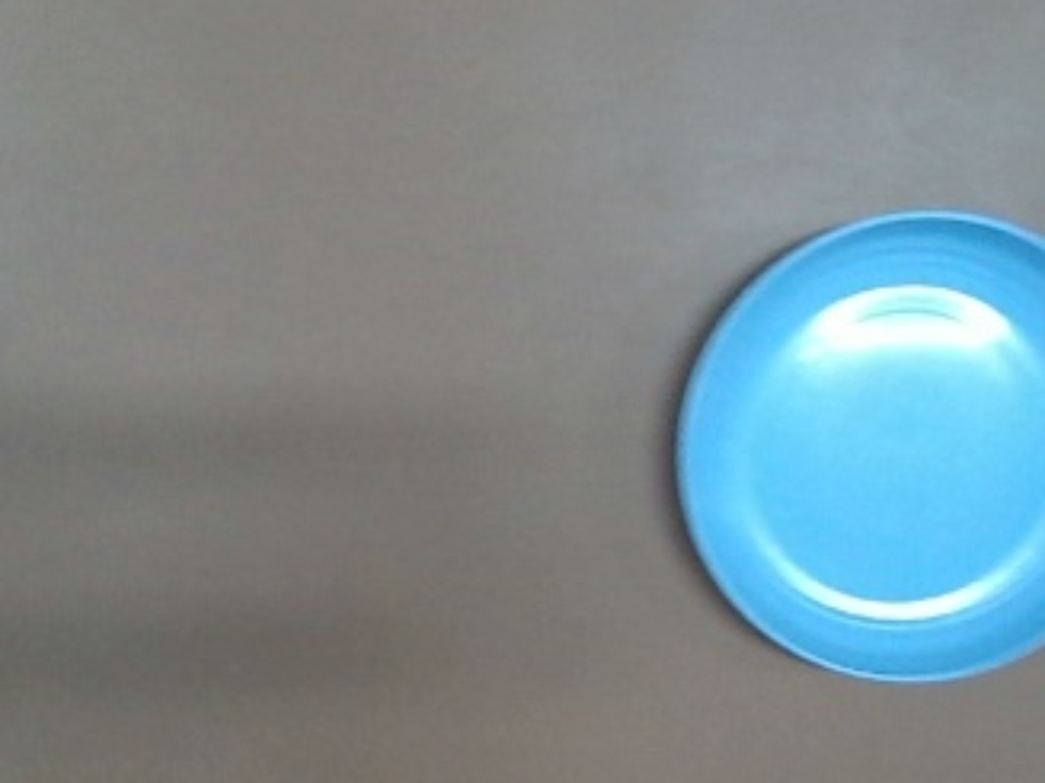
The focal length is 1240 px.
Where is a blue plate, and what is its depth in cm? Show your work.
Pixel: (925, 407)
Endpoints: (920, 215), (920, 679)
Span in the image = 679 - 215 = 464 px
Real span ≈ 19.5 cm
Depth = focal length × real span / span in the image = 1240 × 19.5 / 464 = 52.1 cm
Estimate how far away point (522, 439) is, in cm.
53.8
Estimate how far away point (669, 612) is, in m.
0.55
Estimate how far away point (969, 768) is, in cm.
56.1
